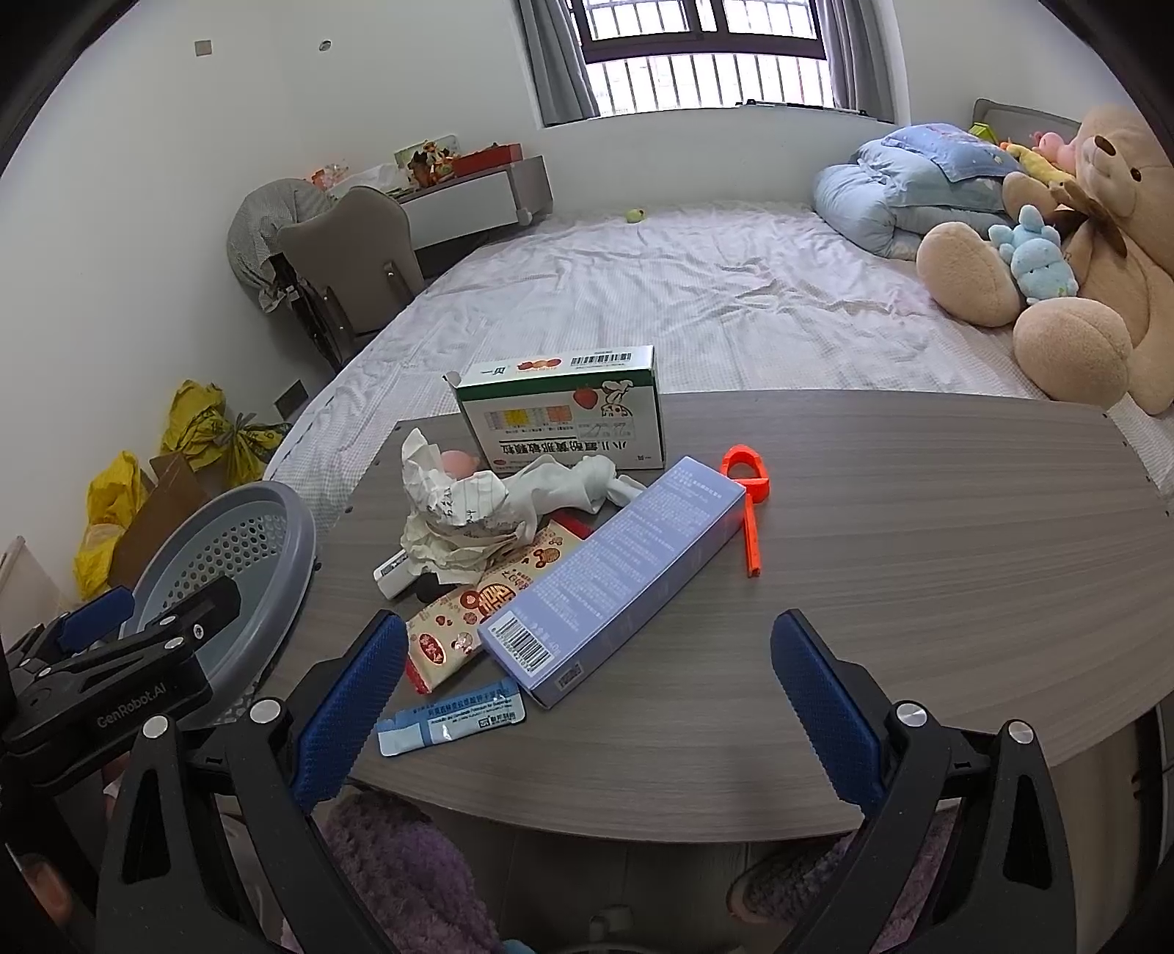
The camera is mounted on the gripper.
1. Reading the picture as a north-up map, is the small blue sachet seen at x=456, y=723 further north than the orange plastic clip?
no
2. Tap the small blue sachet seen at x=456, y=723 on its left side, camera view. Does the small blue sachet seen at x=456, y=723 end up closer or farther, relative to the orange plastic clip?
closer
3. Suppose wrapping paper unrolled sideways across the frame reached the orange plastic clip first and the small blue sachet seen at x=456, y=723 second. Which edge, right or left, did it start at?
right
